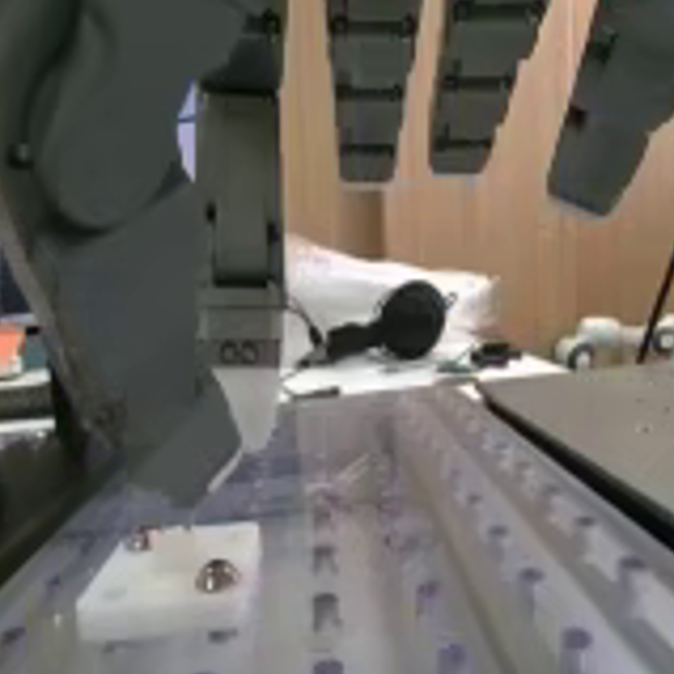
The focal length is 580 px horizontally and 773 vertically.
Question: I'd like the distance from the camera to the small white block at [133, 595].
Answer: approximately 5.2 in

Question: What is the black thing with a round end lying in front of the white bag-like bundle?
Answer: Unclear

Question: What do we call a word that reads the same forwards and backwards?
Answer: It is called a palindrome.

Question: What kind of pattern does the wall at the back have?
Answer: It has a light brown wood-grain pattern.

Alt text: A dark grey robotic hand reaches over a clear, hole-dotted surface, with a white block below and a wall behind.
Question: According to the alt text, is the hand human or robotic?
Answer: Robotic

